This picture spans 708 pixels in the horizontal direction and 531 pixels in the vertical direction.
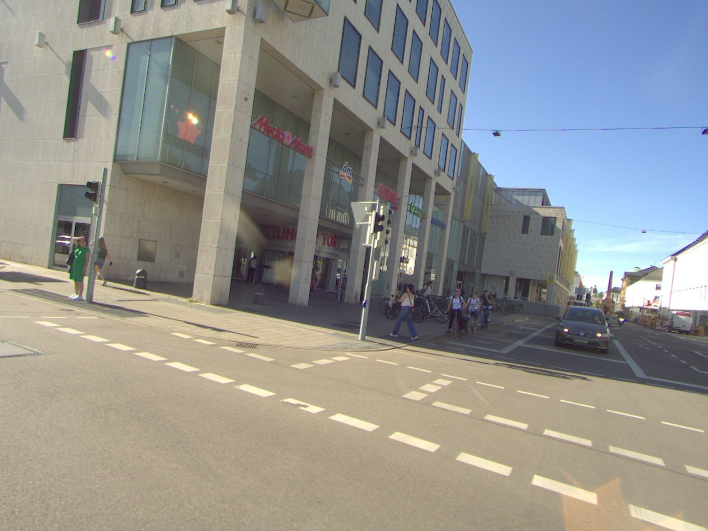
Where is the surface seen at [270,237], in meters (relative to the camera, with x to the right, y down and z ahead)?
(-5.84, -1.88, 30.33)

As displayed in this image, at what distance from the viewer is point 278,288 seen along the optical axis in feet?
97.6

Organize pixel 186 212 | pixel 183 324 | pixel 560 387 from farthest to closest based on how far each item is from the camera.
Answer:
pixel 186 212
pixel 183 324
pixel 560 387

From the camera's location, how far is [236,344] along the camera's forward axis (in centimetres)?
906

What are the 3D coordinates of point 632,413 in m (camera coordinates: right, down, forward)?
(4.54, 2.32, 7.28)

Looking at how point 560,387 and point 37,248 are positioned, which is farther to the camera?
point 37,248

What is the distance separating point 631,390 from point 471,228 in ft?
161

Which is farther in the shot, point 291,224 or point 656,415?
point 291,224

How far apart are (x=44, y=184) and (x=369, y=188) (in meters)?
15.2

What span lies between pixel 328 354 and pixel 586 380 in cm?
596

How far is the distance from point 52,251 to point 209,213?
8.82 m

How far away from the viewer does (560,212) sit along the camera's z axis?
60858mm

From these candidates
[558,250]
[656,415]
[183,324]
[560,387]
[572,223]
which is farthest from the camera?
[572,223]

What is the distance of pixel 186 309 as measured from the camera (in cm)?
1296

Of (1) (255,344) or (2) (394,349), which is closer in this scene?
(1) (255,344)

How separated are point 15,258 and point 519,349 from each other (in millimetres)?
21504

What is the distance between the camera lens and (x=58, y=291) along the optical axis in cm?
1298

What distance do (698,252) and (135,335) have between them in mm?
84413

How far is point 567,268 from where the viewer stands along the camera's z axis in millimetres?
73640

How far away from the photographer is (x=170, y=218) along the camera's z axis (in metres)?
19.7

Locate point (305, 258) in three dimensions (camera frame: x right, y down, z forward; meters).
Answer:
(-2.12, -0.28, 19.11)

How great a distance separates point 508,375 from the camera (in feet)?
31.1

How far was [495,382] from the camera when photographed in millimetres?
8472
